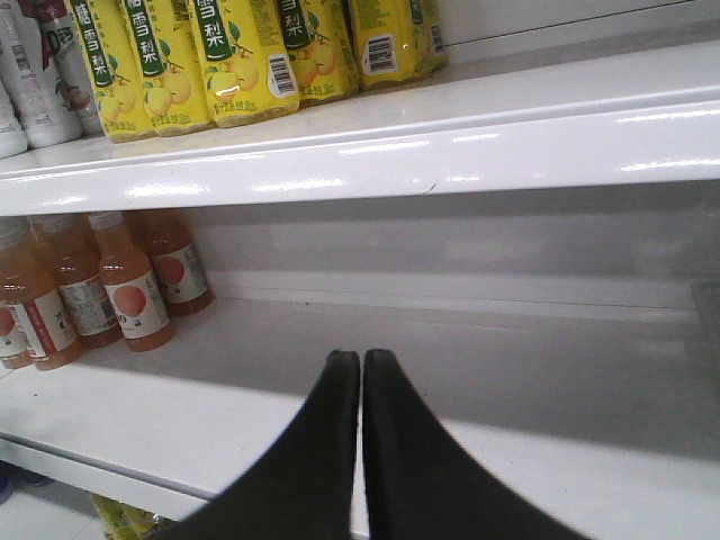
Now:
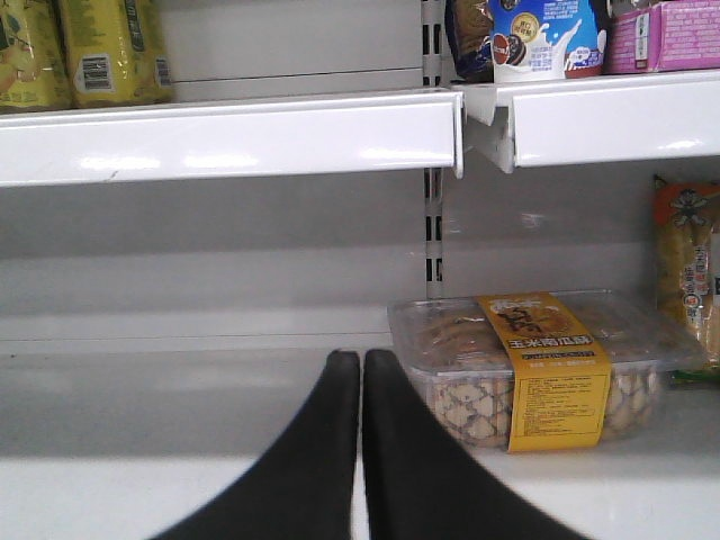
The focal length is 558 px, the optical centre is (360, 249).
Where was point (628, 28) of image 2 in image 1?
out of view
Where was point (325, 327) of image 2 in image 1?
[602, 297]
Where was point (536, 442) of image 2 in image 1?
out of view
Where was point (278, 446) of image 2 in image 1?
on the gripper
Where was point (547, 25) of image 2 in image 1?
out of view
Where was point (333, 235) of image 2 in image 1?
[617, 198]
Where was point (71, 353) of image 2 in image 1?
[352, 304]
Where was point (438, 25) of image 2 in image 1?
out of view
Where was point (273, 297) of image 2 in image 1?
[543, 263]
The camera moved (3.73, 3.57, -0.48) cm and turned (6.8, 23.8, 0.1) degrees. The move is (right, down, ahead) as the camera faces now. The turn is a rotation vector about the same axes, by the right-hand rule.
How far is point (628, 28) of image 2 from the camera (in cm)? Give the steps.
In image 1: out of view, so can't triangulate
Estimated depth ~ 31.9 cm
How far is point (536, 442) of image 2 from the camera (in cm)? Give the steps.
In image 1: out of view, so can't triangulate
Estimated depth ~ 45.0 cm
